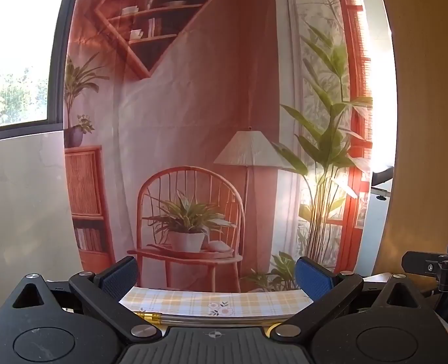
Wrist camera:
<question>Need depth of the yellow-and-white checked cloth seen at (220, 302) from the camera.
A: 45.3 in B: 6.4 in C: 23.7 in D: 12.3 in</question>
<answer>C: 23.7 in</answer>
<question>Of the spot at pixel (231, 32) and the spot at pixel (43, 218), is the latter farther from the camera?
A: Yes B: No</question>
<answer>A: Yes</answer>
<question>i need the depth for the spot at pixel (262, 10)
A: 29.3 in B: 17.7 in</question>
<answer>A: 29.3 in</answer>
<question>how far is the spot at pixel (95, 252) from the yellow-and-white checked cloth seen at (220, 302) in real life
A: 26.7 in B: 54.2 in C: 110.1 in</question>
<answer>A: 26.7 in</answer>
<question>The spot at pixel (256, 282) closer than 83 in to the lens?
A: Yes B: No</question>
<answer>A: Yes</answer>
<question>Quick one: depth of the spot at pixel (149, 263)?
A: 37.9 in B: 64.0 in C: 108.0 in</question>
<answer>A: 37.9 in</answer>
